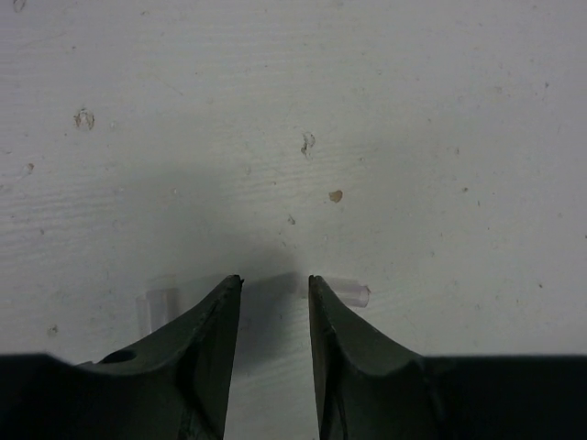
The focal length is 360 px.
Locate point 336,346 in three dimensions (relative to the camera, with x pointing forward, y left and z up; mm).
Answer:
(79, -8, -27)

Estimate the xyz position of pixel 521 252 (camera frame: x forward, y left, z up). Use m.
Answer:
(0.195, -0.122, -0.016)

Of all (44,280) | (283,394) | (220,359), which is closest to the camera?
(220,359)

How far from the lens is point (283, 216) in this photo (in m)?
0.159

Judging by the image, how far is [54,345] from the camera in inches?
5.40

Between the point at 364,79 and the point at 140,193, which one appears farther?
the point at 364,79

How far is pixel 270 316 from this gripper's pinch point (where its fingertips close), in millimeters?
21

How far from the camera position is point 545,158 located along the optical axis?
19.7 centimetres

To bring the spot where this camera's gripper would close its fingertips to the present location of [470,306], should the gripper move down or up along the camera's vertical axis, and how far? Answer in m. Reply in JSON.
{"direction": "down", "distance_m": 0.020}

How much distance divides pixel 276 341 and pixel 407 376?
133 millimetres

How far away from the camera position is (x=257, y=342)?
0.158 m

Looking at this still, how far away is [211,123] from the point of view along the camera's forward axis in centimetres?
14.9

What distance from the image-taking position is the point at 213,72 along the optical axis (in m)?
0.149

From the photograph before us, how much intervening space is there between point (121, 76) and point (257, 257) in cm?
9.1

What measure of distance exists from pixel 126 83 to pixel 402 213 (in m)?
0.134

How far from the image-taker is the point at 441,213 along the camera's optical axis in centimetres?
18.1

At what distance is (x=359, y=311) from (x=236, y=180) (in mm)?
84

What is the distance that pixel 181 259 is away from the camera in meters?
0.148

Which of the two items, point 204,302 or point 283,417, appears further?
point 283,417

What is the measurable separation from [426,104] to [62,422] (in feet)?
0.598

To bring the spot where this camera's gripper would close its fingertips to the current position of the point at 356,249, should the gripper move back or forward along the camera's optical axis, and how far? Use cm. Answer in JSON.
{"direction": "forward", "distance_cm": 2.1}

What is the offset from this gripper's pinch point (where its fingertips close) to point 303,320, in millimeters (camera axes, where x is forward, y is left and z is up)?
(15, -10, -20)

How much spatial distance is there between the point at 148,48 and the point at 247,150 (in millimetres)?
56

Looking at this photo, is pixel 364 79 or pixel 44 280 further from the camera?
pixel 364 79

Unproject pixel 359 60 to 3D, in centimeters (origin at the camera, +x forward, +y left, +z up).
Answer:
(16.6, -2.8, 7.5)

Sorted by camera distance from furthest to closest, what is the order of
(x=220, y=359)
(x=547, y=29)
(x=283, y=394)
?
(x=547, y=29) → (x=283, y=394) → (x=220, y=359)

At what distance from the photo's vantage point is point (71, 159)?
136 millimetres
